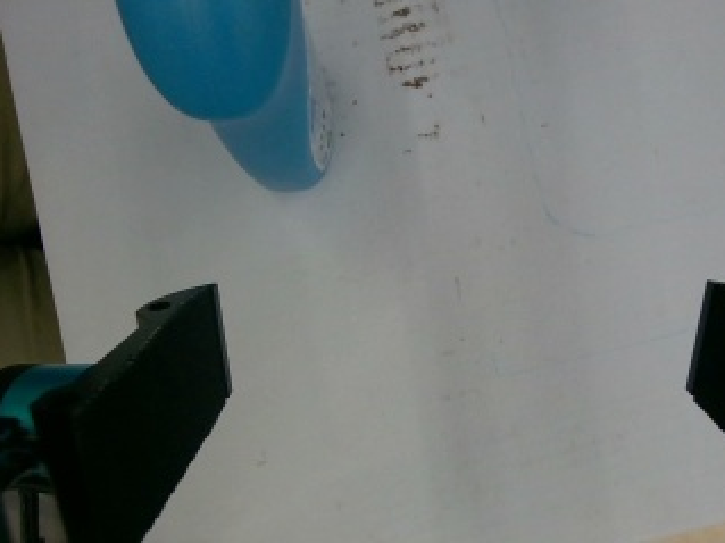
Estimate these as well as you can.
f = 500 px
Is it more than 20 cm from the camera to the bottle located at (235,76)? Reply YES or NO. NO
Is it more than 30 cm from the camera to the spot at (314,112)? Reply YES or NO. NO
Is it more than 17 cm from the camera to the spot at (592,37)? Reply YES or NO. YES
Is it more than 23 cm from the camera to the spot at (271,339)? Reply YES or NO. YES
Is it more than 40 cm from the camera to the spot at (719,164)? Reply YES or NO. NO
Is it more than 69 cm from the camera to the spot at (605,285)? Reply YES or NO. NO
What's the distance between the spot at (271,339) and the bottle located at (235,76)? 18 cm
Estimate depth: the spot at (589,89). 30 cm
